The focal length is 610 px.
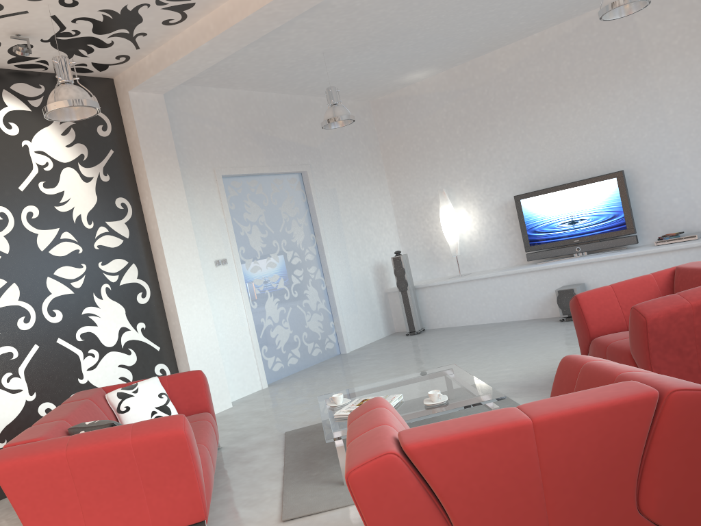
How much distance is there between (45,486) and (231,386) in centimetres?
364

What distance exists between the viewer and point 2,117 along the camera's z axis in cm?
519

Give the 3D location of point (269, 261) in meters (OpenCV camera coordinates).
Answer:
(-0.99, -0.02, 7.40)

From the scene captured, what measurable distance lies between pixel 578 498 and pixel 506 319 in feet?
20.1

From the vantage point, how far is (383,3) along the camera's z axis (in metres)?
5.62

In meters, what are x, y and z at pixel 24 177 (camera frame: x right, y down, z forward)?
(-2.82, -0.74, 5.25)

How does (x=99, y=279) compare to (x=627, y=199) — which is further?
(x=627, y=199)

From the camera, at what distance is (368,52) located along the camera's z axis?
696 cm

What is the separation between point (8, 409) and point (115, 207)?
2.03 meters

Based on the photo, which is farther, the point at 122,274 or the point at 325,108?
the point at 325,108

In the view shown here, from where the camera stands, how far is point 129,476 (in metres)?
3.03

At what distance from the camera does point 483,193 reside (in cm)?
842

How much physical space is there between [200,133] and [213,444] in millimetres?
3933

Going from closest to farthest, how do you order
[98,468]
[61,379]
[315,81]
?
[98,468]
[61,379]
[315,81]

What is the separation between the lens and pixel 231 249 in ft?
22.5

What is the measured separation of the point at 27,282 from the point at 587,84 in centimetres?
647

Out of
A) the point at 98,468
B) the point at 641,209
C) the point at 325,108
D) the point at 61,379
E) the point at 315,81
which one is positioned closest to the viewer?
the point at 98,468

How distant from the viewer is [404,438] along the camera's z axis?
1.85 m

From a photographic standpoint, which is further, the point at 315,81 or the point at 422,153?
the point at 422,153

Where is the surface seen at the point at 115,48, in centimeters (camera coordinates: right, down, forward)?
(-207, -189, 533)

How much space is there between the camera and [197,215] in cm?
658

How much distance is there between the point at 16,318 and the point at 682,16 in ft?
24.0

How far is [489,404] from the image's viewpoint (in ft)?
12.1
